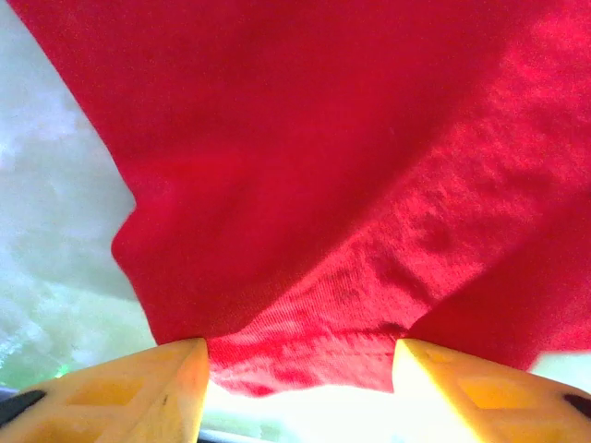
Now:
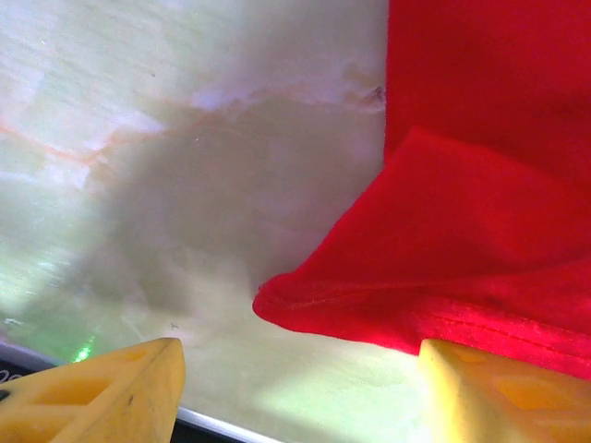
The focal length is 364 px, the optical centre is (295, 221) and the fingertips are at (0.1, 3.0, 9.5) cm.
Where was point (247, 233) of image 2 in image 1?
[76, 261]
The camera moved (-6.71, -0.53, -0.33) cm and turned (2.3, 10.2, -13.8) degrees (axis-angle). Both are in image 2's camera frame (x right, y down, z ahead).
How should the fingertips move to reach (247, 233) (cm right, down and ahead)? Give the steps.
In image 1: (76, 261)
Lens distortion: small
Corrected for the turn = (76, 261) rotated by (-2.3, -10.2, 13.8) degrees = (-30, 213)
Shift in x = -30 − 247 = -277 px
Pixels from centre = -30 − 295 = -325 px
Depth = (focal length × move right − pixels from centre × move ahead) ÷ shift = (364 × (-6.71) − (-325) × (-0.33)) ÷ (-277) = (-2442.44 − 107.25) ÷ (-277) = -2549.69 ÷ (-277) = 9.2 cm
Right of the camera = (x − centre x) × depth ÷ focal length = (247 − 295) × 9.2 ÷ 364 = -1.2 cm
Down from the camera = (y − centre y) × depth ÷ focal length = (233 − 221) × 9.2 ÷ 364 = 0.3 cm
Offset = (right, down, depth) − fingertips = (-1.2, 0.3, 9.2) − (0.1, 3.0, 9.5) = (-1.3, -2.7, -0.3) cm
Would the fingertips close on that exact spot? no
